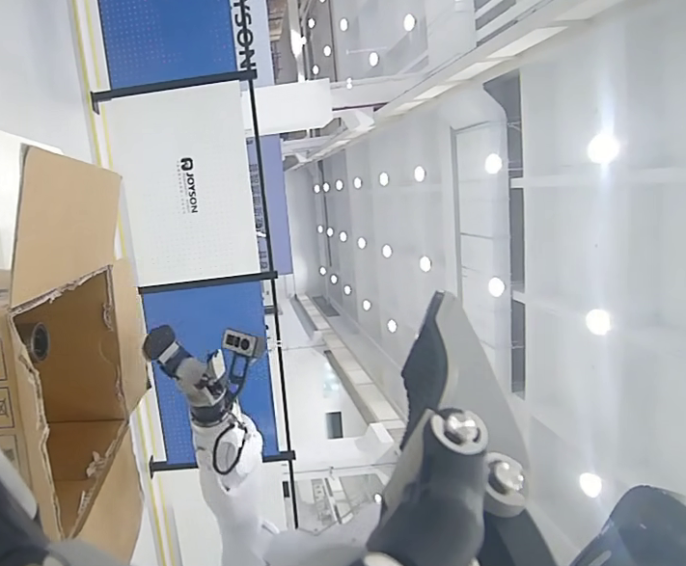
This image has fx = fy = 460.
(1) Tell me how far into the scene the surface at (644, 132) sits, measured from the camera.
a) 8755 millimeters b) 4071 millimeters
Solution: b)
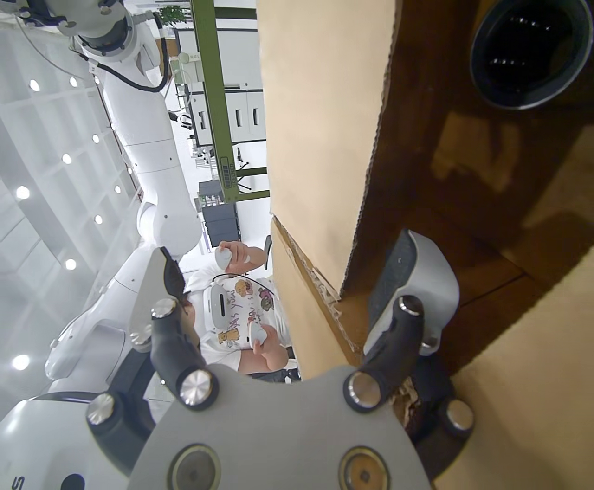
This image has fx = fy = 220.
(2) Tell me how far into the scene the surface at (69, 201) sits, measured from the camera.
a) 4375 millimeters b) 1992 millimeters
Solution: a)
